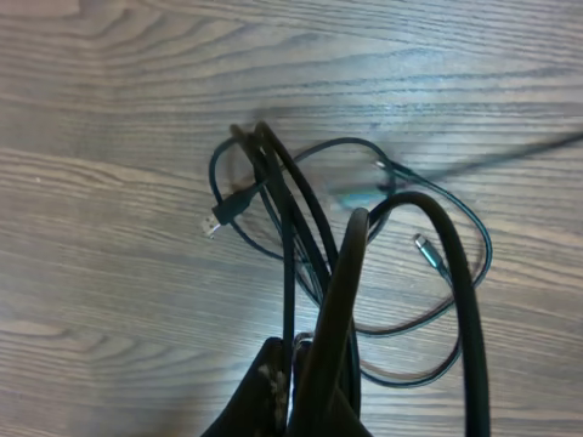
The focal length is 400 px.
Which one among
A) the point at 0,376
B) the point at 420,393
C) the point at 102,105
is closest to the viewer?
the point at 102,105

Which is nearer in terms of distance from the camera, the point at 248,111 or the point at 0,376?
the point at 248,111

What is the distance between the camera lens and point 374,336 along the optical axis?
0.35 metres

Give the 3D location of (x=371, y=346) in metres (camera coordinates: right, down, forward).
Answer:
(0.071, 0.114, 0.351)

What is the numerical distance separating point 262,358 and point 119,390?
0.37 metres

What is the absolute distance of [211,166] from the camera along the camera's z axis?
0.33m

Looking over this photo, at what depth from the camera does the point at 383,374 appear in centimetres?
35.6

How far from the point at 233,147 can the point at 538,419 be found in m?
0.36

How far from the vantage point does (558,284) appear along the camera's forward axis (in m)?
0.33

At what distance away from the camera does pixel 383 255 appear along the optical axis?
1.087ft

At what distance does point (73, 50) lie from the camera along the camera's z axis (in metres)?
0.31

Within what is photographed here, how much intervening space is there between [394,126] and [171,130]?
17.8 cm

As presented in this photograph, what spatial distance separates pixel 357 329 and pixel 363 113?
185 mm

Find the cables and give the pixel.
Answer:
(294, 231)

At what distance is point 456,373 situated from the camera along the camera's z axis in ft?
1.15

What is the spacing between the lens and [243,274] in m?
0.34

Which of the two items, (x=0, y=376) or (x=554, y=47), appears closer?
(x=554, y=47)

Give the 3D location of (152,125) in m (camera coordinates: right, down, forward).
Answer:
(-0.113, -0.076, 0.321)
